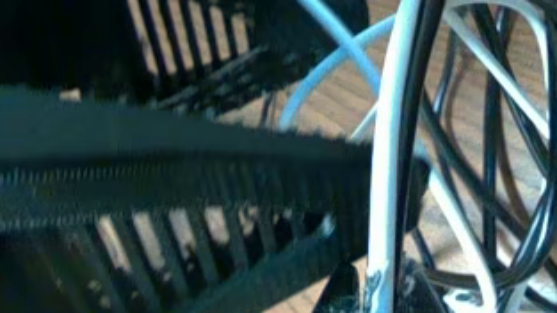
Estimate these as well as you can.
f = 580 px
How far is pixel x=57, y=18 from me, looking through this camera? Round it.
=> about 14 centimeters
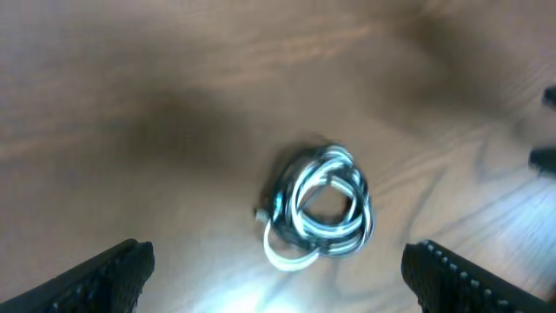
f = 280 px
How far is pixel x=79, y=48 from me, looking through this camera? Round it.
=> about 26 centimeters
